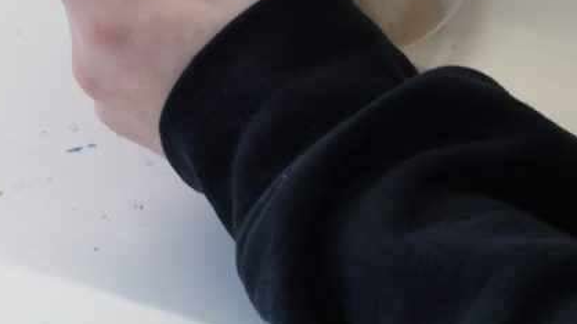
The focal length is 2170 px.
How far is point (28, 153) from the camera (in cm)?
73.7
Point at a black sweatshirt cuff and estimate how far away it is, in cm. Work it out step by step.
Position in the image: (267, 74)
Opposite edges: (180, 172), (361, 14)
Size in pixels = sqrt((361 - 180)**2 + (172 - 14)**2) = 240 px
Actual size ~ 7.5 cm
Depth = focal length * actual size / size in pixels = 2170 * 7.5 / 240 = 67.8 cm
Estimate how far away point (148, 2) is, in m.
0.684
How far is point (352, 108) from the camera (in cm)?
66.9
